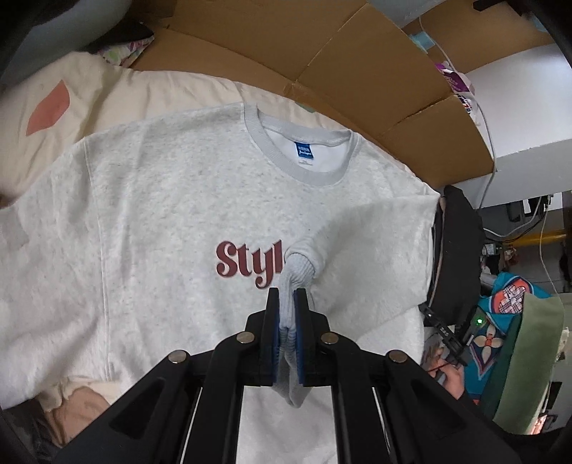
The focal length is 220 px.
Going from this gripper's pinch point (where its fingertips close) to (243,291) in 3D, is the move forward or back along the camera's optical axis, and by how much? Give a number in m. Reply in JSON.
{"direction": "forward", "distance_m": 0.115}

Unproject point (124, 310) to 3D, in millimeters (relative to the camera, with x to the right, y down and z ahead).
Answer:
(-168, 73, 174)

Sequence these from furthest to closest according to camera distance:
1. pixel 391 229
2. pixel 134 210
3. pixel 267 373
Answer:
pixel 391 229
pixel 134 210
pixel 267 373

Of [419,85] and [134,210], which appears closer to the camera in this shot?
[134,210]

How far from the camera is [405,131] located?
371 millimetres

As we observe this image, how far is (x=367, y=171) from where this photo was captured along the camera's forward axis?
1.191 ft

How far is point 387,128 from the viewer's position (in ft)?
1.265

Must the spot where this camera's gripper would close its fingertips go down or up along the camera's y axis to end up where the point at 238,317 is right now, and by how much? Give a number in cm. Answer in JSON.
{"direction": "down", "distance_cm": 5.5}

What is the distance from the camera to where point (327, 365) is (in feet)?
0.225

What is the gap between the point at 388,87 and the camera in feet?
0.967

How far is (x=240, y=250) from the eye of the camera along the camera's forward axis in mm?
248

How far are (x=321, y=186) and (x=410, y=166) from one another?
1.021 feet

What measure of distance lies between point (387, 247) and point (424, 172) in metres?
0.264

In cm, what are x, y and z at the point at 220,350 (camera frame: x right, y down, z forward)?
(-2.5, 4.1, 7.2)

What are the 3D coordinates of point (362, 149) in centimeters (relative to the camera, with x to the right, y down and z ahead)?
(13.6, -16.3, 35.5)

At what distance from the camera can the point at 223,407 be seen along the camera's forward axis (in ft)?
0.156

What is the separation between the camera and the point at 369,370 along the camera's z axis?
67 mm

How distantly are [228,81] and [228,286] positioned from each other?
296mm

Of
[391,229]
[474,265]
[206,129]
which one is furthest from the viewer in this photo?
[474,265]

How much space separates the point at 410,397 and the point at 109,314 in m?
0.251

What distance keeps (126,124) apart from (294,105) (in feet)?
0.848

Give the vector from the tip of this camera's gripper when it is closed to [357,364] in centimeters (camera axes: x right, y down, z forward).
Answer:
(2.4, 0.8, -6.7)

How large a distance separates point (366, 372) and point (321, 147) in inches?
12.73

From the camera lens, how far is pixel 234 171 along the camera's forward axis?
0.251 metres

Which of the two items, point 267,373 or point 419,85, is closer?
point 267,373

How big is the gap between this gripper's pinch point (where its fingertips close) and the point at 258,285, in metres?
0.129
